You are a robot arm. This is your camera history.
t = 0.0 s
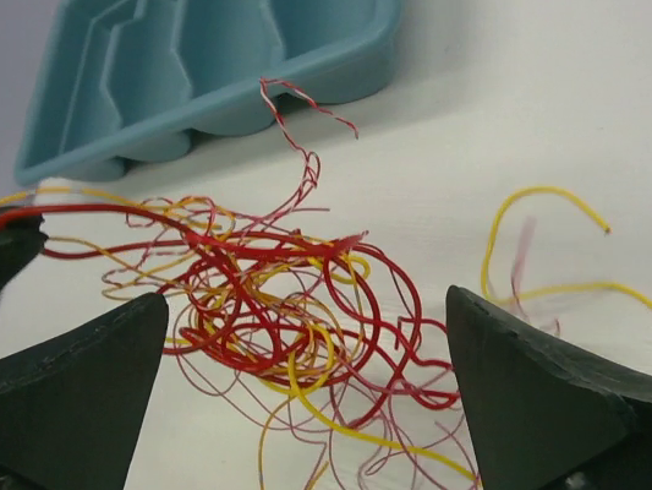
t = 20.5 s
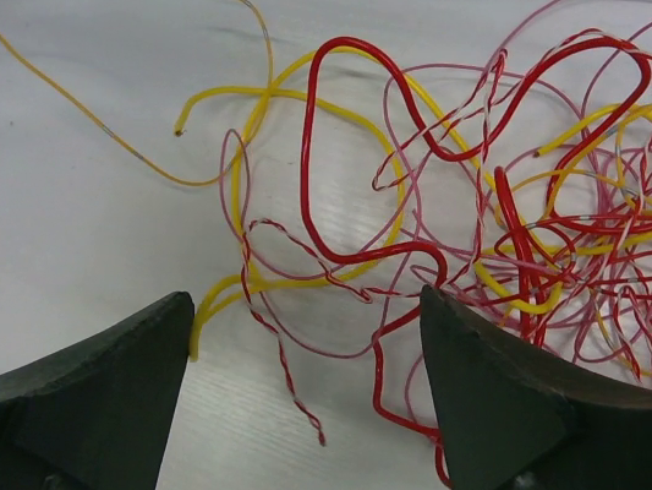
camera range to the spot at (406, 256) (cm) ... 19.2
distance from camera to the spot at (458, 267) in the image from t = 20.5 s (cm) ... 18.7
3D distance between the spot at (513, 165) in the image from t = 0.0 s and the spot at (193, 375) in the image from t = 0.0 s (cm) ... 33.0
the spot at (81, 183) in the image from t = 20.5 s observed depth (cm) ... 22.7
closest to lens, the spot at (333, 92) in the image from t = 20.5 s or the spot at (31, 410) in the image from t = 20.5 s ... spot at (31, 410) in the image from t = 20.5 s
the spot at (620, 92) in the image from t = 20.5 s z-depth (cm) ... 18.2
